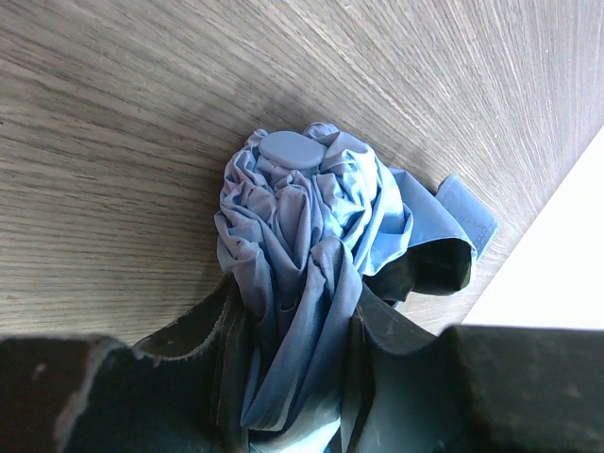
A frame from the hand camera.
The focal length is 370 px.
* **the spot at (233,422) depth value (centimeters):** 7.3
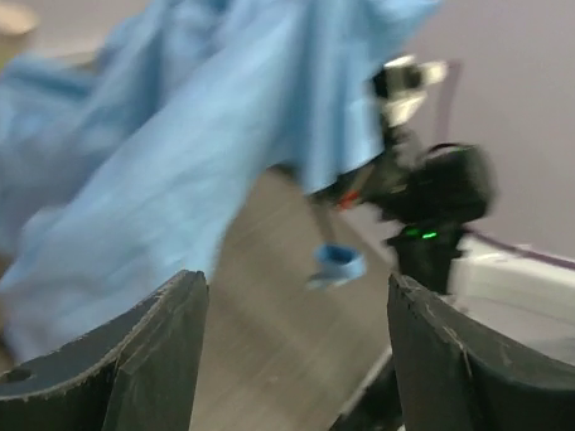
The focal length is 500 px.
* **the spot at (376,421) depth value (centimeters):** 67.7
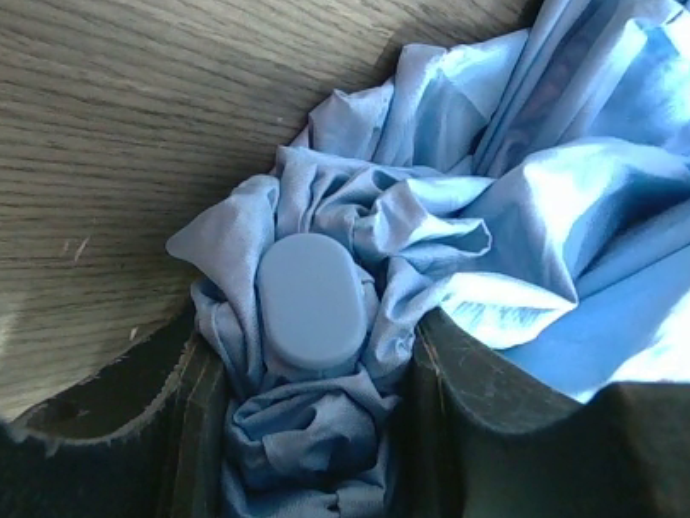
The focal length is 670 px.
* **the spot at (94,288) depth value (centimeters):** 12.1
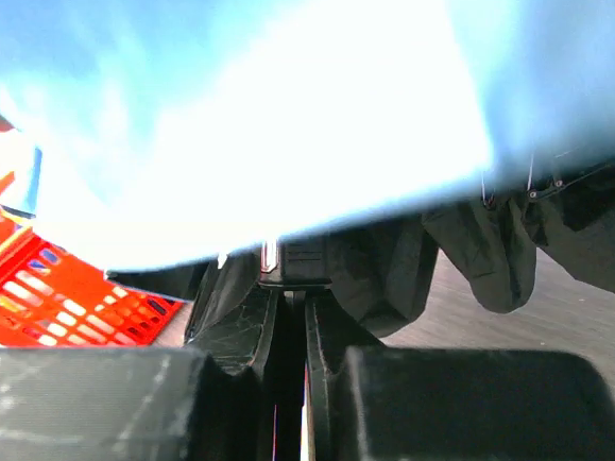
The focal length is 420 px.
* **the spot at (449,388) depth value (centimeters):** 3.2
